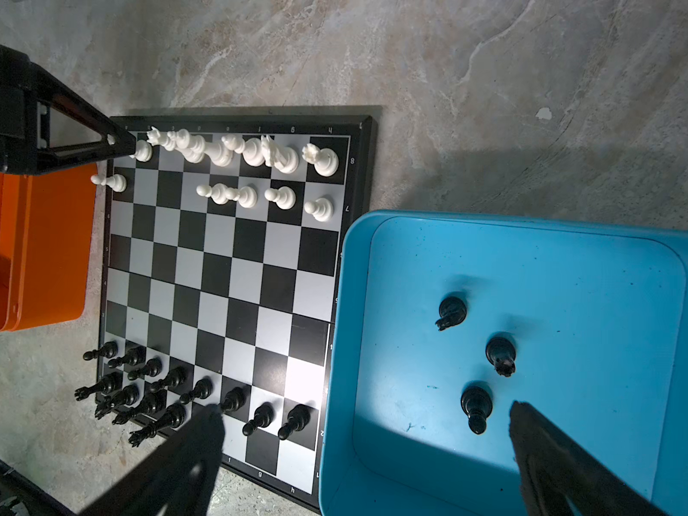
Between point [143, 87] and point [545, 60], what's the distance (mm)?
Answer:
362 mm
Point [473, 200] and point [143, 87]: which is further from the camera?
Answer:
point [143, 87]
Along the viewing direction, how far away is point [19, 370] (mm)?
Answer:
424 mm
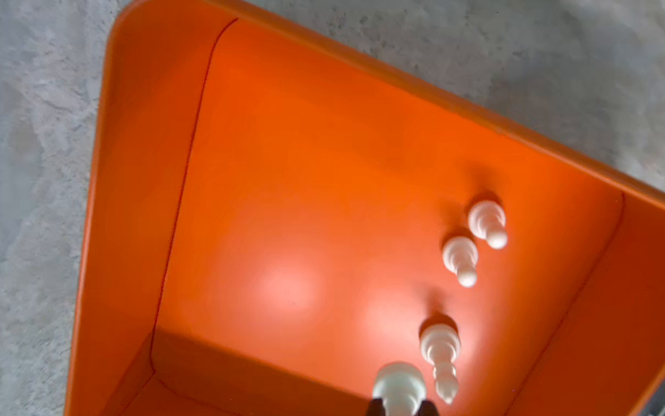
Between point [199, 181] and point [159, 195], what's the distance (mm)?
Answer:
20 mm
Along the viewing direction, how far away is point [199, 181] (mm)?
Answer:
172 mm
